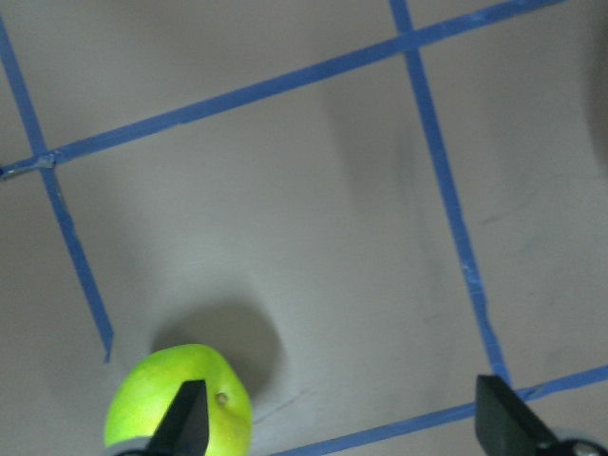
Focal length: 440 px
left/right + up/down from the tool axis to the apple
=> That's 10.3 centimeters left and 4.8 centimeters down.
How far does the hand have to reach forward to get level with the apple?
=> 8.5 centimeters from the fingertips.
